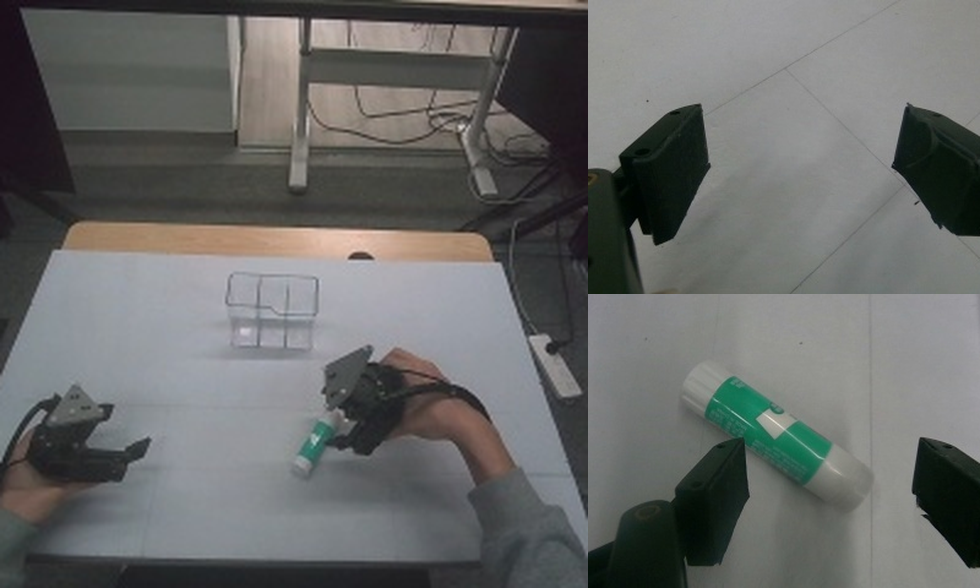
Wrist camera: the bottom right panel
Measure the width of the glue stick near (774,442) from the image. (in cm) ~2.4 cm
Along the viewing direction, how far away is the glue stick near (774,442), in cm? ~11.9 cm
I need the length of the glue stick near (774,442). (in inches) ~3.8 in
